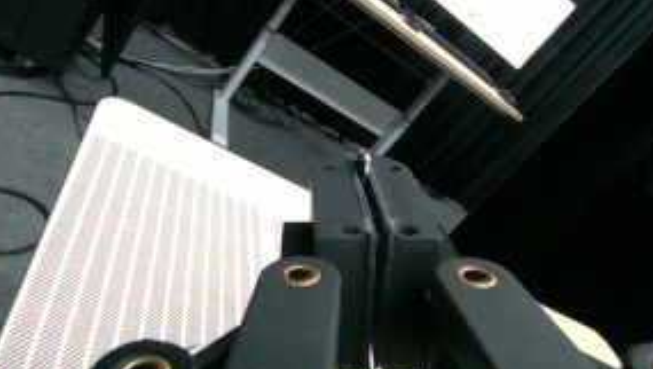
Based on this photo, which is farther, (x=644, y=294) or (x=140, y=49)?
(x=140, y=49)

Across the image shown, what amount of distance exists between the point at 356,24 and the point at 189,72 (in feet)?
2.524

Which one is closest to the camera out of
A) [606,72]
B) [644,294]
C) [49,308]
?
[49,308]

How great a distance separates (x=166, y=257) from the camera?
1.099 feet

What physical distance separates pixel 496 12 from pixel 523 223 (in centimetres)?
87.4

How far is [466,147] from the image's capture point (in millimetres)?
2754

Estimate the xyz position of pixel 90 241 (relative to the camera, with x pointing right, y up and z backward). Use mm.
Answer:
(-146, -35, -303)

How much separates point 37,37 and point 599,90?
5.540ft

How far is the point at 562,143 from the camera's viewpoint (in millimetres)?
1650

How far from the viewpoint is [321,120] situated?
2655 mm

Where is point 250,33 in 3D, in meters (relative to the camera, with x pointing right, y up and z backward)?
(-0.353, 0.705, -2.275)

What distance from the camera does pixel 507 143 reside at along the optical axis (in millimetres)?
2745

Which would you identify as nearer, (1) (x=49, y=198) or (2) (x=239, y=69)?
(1) (x=49, y=198)

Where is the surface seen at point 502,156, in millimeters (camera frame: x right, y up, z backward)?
(979, 156, -2793)

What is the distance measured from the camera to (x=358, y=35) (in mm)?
2234

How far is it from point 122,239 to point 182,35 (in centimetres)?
215.6

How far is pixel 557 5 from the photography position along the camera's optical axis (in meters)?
2.054

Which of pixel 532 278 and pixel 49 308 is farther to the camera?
pixel 532 278

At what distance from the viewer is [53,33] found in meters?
1.359

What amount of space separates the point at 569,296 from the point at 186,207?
1.723 metres

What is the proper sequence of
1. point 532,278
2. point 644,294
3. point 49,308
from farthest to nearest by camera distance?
point 532,278 > point 644,294 > point 49,308

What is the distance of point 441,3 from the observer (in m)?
1.974

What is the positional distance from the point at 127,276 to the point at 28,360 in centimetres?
7.8
